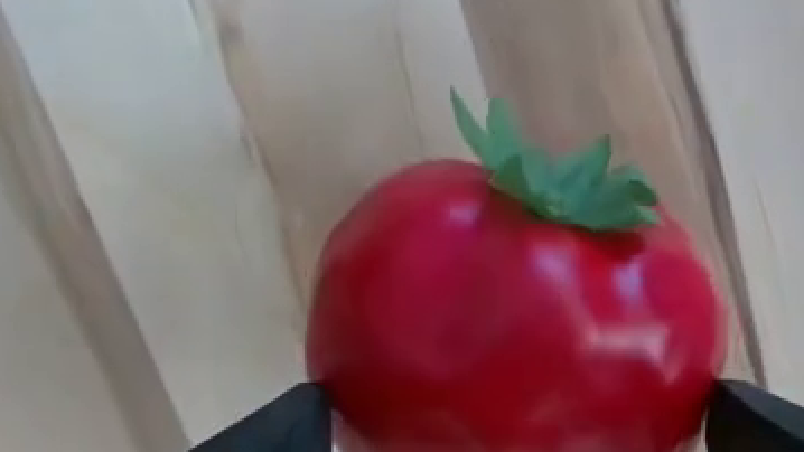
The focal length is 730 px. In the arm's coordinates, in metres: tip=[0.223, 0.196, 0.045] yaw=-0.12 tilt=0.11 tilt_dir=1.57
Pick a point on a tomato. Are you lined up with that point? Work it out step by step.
Tomato: pixel (518, 330)
Going straight down, the gripper lands at: (531, 413)
Gap right in the image ≈ -0.003 m
Gap up in the image ≈ 0.016 m
Image right, in the arm's axes = (cos(yaw), sin(yaw)) = (cos(-0.12), sin(-0.12)) = (0.993, -0.120)
Image up, in the arm's axes = (-sin(yaw), cos(yaw)) = (0.120, 0.993)
Move = gap right × image right + gap up × image up = -0.003 × (0.993, -0.120) + 0.016 × (0.120, 0.993) = (-0.001, 0.016) m
New position = tip + move = (0.223, 0.196) + (-0.001, 0.016) = (0.222, 0.212) m
Length of the move = √((-0.001)² + 0.016²) = 0.016 m
Lined up (within 0.02 m)? 0.016 < 0.02, so yes
